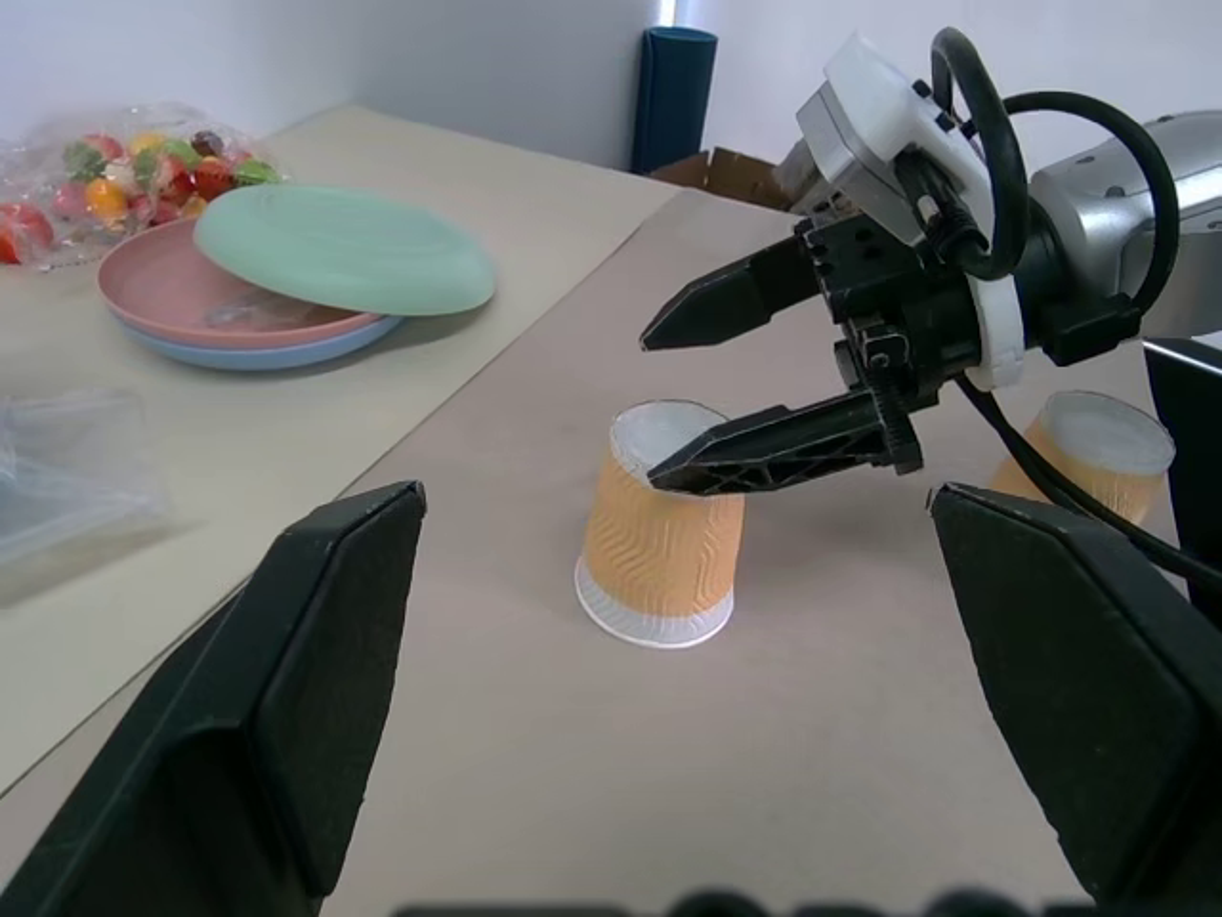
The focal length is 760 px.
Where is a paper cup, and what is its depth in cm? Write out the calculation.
Pixel: (659, 554)
Opposite edges: (647, 644), (676, 401)
Size in pixels = sqrt((676 - 647)**2 + (644 - 401)**2) = 245 px
True size ~ 10.3 cm
Depth = focal length * true size / size in pixels = 760 * 10.3 / 245 = 32.0 cm
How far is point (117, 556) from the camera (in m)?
0.332
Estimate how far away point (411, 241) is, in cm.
53.8
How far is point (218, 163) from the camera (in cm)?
58.6
